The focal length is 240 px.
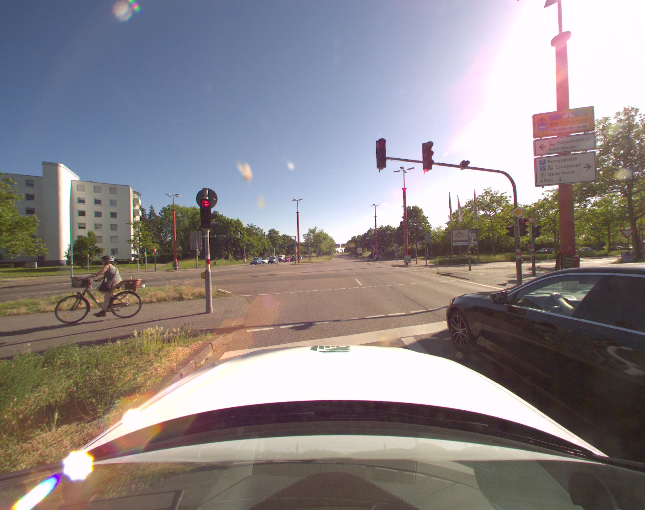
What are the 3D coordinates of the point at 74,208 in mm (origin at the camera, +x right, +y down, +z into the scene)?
(-54709, -9604, 52182)

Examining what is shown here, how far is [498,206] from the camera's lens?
35772 mm

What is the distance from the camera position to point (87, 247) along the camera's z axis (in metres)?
43.7

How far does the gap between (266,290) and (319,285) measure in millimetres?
2819

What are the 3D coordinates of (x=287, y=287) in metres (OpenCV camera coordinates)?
(-1.96, 1.66, 11.86)

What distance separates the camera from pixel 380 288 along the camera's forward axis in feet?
36.7

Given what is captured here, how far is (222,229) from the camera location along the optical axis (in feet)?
208

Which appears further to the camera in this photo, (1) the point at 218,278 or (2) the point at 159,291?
(1) the point at 218,278

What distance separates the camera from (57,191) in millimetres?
48045

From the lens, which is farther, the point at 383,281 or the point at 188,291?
the point at 383,281

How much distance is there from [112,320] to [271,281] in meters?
9.04

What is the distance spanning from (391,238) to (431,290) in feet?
209

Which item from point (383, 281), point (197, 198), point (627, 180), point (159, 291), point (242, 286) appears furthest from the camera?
point (627, 180)

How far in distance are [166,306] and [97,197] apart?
66921 mm

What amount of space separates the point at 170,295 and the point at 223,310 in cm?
384

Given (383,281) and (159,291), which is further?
(383,281)

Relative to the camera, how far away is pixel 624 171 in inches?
853

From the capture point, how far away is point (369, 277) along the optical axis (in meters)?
16.2

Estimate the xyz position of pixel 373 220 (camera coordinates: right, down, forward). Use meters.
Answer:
(10.70, -7.42, 55.43)

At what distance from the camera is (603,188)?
878 inches

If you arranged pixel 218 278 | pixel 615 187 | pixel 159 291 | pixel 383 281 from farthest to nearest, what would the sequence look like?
pixel 615 187 > pixel 218 278 > pixel 383 281 > pixel 159 291

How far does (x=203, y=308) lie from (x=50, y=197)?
65785 millimetres

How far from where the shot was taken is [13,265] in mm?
44305
